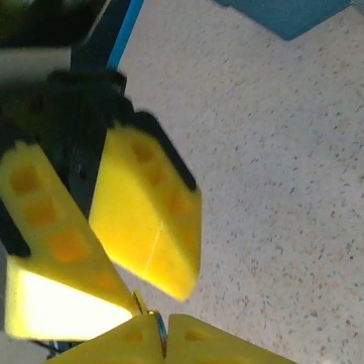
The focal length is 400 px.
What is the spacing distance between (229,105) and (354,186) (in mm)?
149

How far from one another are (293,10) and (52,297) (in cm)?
24.3

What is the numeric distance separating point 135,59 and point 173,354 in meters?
0.55

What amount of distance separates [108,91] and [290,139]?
15.4 centimetres

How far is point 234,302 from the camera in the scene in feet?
0.89

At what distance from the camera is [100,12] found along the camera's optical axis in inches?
5.06

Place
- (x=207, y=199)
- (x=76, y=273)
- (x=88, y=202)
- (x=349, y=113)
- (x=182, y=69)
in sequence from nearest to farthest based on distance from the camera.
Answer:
(x=76, y=273), (x=88, y=202), (x=349, y=113), (x=207, y=199), (x=182, y=69)

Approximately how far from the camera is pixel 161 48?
1.647 feet

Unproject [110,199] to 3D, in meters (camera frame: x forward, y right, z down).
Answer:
(0.149, -0.027, 0.007)

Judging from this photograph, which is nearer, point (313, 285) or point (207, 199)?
point (313, 285)

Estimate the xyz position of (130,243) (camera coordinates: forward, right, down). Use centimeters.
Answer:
(14.6, -1.9, 2.3)

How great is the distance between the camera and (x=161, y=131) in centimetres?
15.5

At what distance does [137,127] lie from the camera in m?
0.15

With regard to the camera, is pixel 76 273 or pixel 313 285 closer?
pixel 76 273

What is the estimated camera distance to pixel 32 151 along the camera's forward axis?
119 mm

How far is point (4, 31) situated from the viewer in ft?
0.38

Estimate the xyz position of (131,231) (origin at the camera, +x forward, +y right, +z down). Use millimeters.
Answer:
(145, -19, 18)

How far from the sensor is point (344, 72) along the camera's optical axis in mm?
249

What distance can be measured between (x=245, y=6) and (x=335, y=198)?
139 millimetres

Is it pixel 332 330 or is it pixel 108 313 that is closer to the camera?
pixel 108 313

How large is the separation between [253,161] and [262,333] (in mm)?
120

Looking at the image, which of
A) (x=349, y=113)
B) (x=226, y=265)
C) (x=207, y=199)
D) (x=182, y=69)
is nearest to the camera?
(x=349, y=113)

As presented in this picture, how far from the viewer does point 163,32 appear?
0.51 meters
